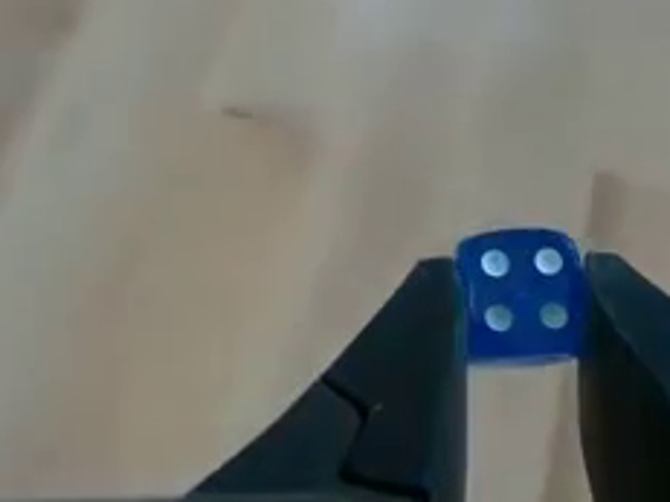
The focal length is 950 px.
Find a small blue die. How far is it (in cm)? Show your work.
Location: (517, 300)
Edge pixels: (520, 230), (520, 364)
Apparent size = 364 - 230 = 134 px
Actual size ≈ 1.5 cm
Distance from the camera = focal length × actual size / apparent size = 950 × 1.5 / 134 = 10.6 cm
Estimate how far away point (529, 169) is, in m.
0.30
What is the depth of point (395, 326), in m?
0.09
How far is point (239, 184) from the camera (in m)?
0.29
